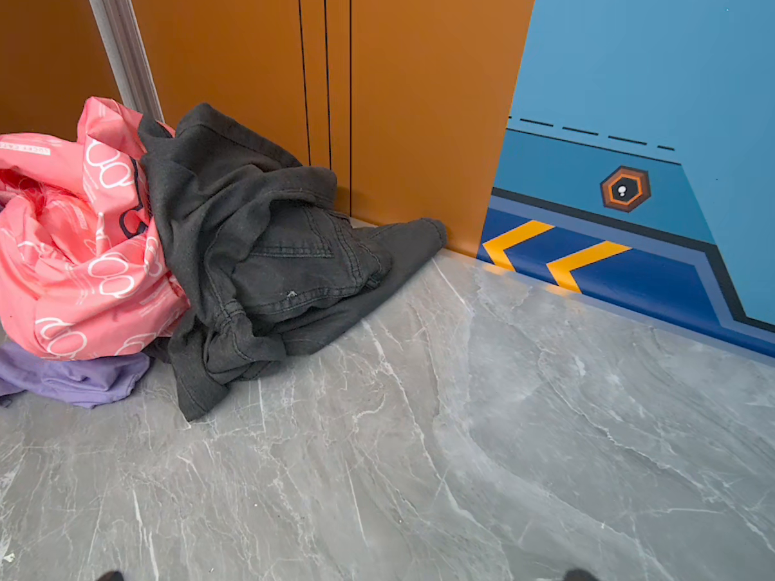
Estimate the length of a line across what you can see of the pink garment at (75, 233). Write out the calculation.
Physical size: about 18.5 cm
Endpoints: (45, 135), (112, 355)
Size in the image = sqrt((112 - 45)^2 + (355 - 135)^2) = 230 px
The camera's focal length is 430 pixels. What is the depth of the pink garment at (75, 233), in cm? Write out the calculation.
Distance = focal length * physical size / size in the image = 430 * 18.5 / 230 = 34.6 cm
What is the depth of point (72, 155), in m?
0.357
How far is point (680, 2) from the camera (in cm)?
35.7
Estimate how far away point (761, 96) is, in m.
0.363
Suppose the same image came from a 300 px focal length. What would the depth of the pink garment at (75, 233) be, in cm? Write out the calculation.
Distance = focal length * physical size / size in the image = 300 * 18.5 / 230 = 24.1 cm
